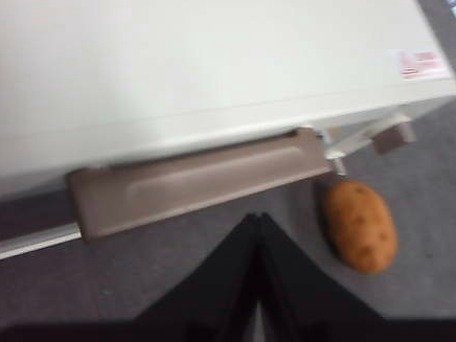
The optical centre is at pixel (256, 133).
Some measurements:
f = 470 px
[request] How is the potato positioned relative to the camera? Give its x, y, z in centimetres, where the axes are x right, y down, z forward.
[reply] 10.0, 8.8, 45.0
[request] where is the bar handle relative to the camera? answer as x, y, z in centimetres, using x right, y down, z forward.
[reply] -2.6, 2.1, 21.0
